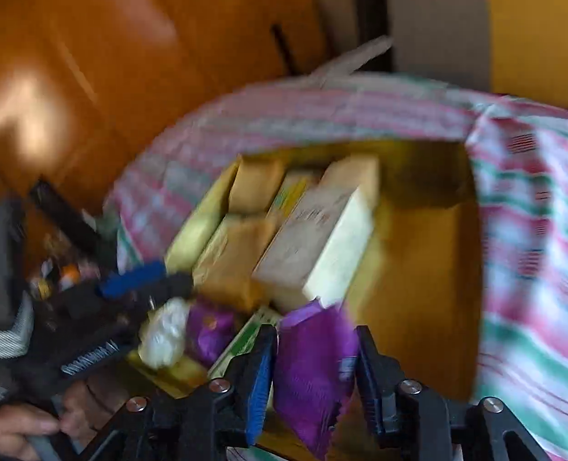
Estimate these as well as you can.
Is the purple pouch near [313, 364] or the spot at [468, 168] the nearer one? The purple pouch near [313, 364].
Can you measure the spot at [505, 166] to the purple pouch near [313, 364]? 31 cm.
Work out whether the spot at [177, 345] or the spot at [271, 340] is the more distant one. The spot at [177, 345].
